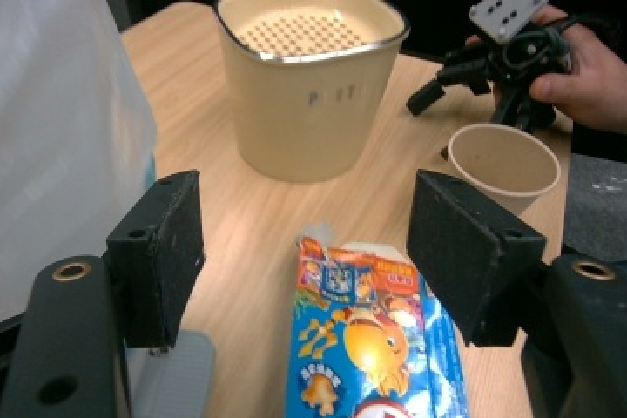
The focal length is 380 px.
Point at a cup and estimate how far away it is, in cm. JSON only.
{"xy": [323, 110], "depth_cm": 29.4}
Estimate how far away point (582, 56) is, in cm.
32.0
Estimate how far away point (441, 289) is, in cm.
9.5
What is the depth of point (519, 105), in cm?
34.0
